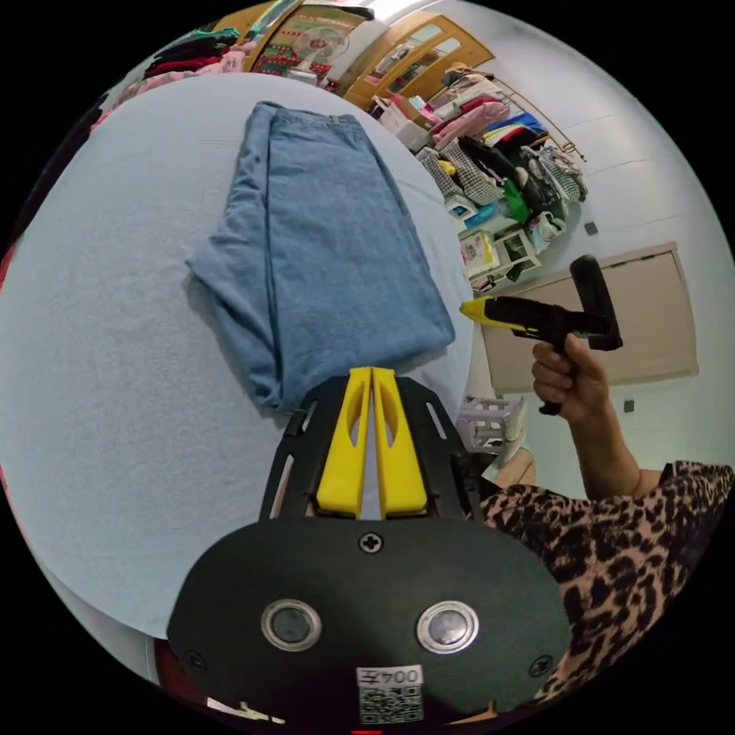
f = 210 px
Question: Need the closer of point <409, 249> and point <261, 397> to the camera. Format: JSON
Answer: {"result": "point <261, 397>"}

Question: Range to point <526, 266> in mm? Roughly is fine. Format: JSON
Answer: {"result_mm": 1294}

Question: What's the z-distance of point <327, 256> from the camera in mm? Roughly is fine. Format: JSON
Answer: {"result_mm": 240}

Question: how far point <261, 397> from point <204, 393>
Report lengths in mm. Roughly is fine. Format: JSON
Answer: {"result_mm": 58}

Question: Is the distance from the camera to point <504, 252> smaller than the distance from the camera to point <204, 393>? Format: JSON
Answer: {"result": false}

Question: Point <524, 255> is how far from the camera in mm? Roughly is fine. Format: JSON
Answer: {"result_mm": 1213}

